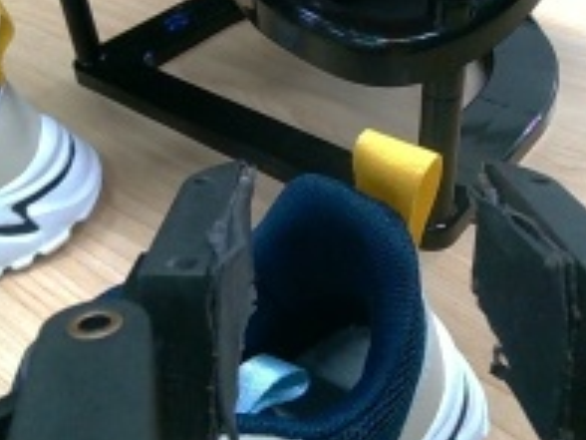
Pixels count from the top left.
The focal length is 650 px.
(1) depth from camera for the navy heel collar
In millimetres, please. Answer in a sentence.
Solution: It's 188 mm away.
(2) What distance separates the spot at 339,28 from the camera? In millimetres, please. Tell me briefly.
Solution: Estimated at 229 mm.
